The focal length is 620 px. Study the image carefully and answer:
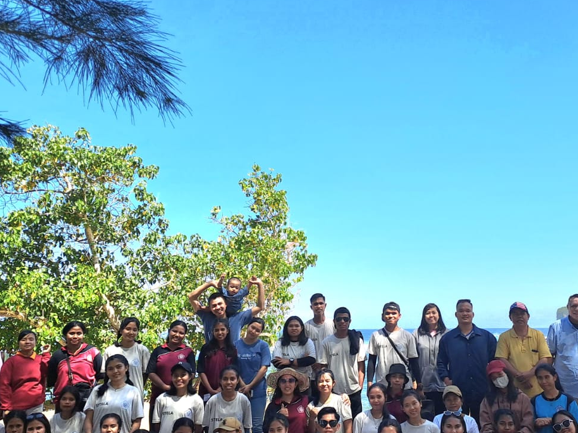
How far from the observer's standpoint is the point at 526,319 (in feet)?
18.6

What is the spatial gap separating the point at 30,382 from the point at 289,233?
8998mm

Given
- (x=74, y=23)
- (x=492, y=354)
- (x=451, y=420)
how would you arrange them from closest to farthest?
1. (x=74, y=23)
2. (x=451, y=420)
3. (x=492, y=354)

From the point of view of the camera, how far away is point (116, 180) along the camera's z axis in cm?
1254

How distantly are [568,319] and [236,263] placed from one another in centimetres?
849

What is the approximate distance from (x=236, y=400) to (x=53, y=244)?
7870 millimetres

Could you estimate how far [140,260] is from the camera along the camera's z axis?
12458mm

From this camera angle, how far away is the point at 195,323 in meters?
13.3

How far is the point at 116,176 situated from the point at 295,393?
7954 mm

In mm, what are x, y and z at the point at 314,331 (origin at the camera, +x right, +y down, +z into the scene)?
(267, 1179, 6338)

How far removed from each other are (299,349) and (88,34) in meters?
4.29

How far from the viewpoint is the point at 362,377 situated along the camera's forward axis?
6169 mm

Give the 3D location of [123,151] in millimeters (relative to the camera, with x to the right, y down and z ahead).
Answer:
(-3167, -1263, 12496)

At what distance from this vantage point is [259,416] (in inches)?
245

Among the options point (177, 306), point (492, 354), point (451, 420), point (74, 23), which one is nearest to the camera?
point (74, 23)

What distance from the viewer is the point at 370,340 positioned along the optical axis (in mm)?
6158

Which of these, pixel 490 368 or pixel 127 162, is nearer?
pixel 490 368

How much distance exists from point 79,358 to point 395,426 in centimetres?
311

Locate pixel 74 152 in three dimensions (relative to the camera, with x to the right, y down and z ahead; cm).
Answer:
(-396, -119, 1212)

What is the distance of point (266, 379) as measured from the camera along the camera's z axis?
20.6ft

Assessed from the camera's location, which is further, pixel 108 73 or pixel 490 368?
pixel 490 368

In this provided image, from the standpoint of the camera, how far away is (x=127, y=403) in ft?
18.5
